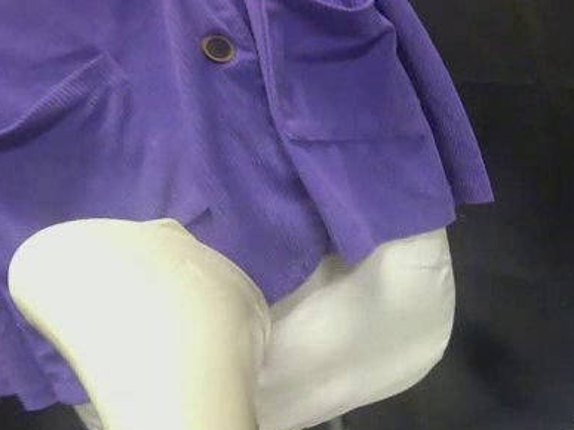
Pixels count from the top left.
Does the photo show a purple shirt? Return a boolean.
True

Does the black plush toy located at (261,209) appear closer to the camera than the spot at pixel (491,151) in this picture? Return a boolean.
I can't tell, because I don't see any black plush toy.

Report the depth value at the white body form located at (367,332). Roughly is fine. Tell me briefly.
36 centimetres or so.

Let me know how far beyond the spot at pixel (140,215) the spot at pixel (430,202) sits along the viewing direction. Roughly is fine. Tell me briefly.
Around 7 centimetres deeper.

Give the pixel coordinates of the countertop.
The camera can't see the countertop from here.

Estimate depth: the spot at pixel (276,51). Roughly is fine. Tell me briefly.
Roughly 31 centimetres.

